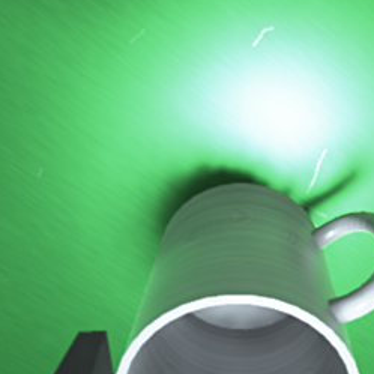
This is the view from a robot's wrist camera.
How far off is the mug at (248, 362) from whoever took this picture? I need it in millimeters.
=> It's roughly 296 millimeters from the lens.
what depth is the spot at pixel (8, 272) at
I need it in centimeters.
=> Looks like 33.1 centimeters.
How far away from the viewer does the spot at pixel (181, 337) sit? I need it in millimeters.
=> 298 millimeters.
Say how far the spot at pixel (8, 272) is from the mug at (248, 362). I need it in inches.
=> It comes to 5.6 inches.
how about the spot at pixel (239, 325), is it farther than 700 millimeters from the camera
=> No
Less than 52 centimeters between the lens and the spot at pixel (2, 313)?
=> Yes
